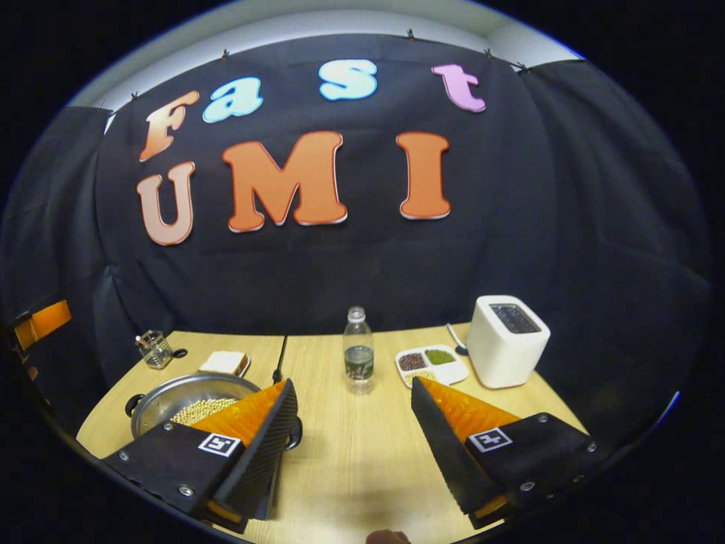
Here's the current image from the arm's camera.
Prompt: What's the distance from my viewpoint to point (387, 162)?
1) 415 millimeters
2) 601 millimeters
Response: 2

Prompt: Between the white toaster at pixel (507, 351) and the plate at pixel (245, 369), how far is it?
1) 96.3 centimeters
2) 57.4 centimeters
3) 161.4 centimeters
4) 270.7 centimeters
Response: 2

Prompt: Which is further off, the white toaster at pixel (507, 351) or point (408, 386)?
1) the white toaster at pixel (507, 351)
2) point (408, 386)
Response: 2

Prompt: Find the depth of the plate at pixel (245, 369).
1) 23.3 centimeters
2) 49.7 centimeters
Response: 2

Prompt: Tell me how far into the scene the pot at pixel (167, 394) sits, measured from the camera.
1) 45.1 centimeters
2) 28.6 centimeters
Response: 2

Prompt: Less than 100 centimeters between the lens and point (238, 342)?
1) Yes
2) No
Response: 1

